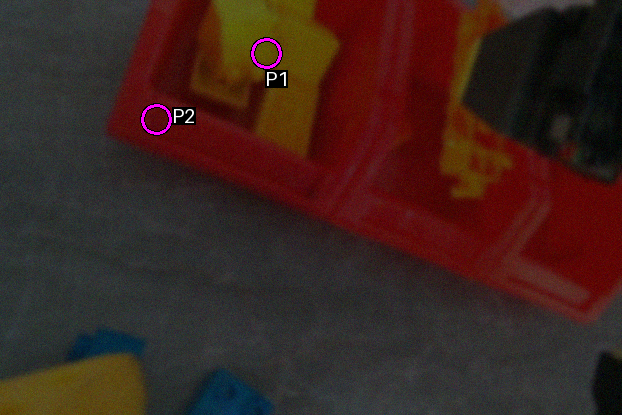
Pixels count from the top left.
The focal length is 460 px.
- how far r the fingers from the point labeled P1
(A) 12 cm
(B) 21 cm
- (B)
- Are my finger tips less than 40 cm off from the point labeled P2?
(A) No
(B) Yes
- (B)
